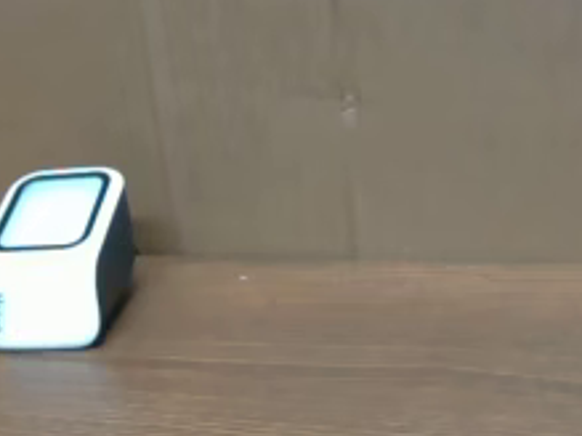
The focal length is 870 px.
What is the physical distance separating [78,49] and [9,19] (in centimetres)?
6.3

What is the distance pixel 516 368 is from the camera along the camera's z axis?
484 mm

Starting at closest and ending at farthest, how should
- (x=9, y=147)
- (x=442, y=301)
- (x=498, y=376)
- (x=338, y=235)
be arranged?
1. (x=498, y=376)
2. (x=442, y=301)
3. (x=338, y=235)
4. (x=9, y=147)

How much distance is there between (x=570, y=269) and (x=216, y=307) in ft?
0.807

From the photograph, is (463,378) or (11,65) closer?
(463,378)

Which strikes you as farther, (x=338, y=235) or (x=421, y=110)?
(x=338, y=235)

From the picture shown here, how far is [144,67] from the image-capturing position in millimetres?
662

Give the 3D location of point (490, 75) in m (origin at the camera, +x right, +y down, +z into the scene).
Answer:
(0.132, -0.093, 0.585)

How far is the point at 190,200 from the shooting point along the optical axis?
690 mm

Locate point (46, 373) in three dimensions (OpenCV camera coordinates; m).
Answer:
(-0.156, 0.099, 0.539)

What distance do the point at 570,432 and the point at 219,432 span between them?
0.593 ft

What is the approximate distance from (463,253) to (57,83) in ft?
1.127

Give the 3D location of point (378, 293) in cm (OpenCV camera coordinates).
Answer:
(6.1, 5.3, 59.8)

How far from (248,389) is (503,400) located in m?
0.144

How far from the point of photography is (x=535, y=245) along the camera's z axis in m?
0.616

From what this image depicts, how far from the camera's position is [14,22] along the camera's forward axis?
684 millimetres

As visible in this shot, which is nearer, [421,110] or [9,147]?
[421,110]

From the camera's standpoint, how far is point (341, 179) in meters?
0.643

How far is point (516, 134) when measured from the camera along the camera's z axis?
0.593 metres

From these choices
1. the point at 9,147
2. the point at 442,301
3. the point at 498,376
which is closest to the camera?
the point at 498,376

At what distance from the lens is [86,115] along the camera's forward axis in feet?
2.277

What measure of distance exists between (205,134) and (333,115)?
10.3cm

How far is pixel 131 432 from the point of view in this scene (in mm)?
465
